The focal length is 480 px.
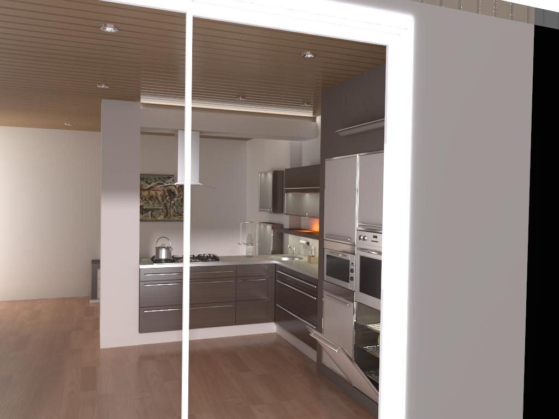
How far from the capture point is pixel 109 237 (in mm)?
5259

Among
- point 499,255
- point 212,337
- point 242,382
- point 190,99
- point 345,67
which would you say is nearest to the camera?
point 190,99

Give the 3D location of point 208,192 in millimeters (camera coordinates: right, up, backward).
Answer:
(-1259, 306, -8622)

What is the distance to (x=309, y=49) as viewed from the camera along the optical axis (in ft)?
11.0

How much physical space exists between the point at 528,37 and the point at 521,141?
602 mm

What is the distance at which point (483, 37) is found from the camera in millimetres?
2673

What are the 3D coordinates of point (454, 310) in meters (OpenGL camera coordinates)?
(0.96, -0.55, -2.66)

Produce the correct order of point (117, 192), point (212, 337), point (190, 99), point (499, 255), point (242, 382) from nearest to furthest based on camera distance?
1. point (190, 99)
2. point (499, 255)
3. point (242, 382)
4. point (117, 192)
5. point (212, 337)

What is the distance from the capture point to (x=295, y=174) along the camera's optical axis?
5.96 meters

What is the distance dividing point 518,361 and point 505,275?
1.73 feet

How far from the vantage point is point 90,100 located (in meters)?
5.30

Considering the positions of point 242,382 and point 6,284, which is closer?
point 242,382

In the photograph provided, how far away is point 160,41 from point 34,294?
5933mm

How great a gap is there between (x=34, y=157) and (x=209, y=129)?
362cm

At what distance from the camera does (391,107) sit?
2.53 m

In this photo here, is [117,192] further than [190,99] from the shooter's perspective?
Yes

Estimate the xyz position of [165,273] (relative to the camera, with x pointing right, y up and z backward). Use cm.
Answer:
(-127, -71, -539)

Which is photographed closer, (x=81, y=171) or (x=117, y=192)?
(x=117, y=192)

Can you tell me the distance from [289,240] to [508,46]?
13.8 feet

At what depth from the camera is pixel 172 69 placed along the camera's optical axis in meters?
3.94

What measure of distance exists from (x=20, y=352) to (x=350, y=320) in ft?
11.5

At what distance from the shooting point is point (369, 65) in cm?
373

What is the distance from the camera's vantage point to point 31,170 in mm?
7597
